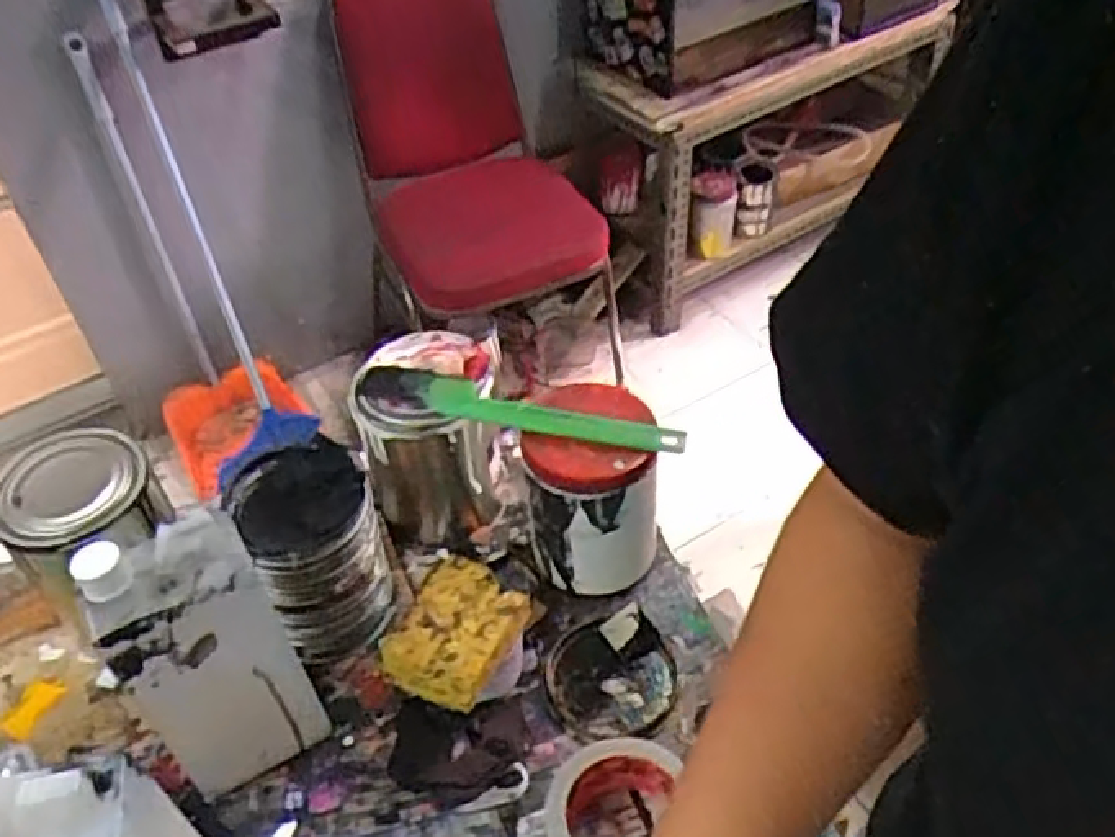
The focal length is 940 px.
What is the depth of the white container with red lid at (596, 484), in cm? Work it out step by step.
Endpoints: (585, 381), (599, 596)
Real size ~ 16.5 cm
Apparent size = sqrt((599 - 585)**2 + (596 - 381)**2) = 215 px
Depth = focal length * real size / apparent size = 940 * 16.5 / 215 = 72.1 cm
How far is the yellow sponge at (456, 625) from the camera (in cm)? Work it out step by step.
Endpoints: (492, 571), (408, 695)
Real size ~ 10.2 cm
Apparent size = sqrt((492 - 408)**2 + (695 - 571)**2) = 150 px
Depth = focal length * real size / apparent size = 940 * 10.2 / 150 = 63.9 cm
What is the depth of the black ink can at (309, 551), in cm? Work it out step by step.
Endpoints: (274, 450), (369, 646)
Real size ~ 16.1 cm
Apparent size = sqrt((369 - 274)**2 + (646 - 450)**2) = 218 px
Depth = focal length * real size / apparent size = 940 * 16.1 / 218 = 69.4 cm
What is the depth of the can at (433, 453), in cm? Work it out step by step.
Endpoints: (429, 330), (429, 548)
Real size ~ 18.1 cm
Apparent size = 548 - 330 = 218 px
Depth = focal length * real size / apparent size = 940 * 18.1 / 218 = 78.0 cm
